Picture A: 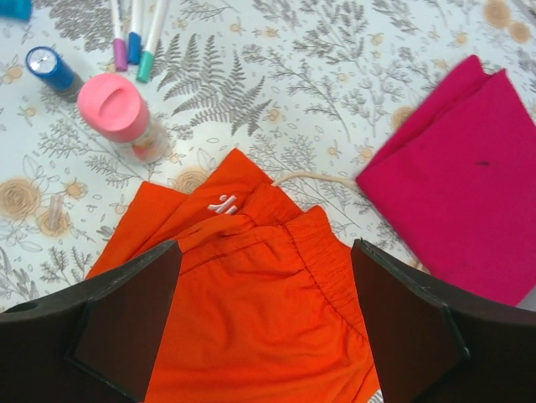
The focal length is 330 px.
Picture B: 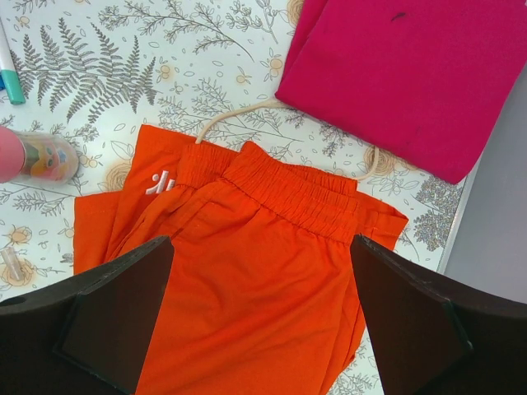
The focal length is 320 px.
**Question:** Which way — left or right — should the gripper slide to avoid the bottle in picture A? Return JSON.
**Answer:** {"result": "right"}

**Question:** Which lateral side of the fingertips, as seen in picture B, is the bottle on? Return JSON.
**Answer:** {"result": "left"}

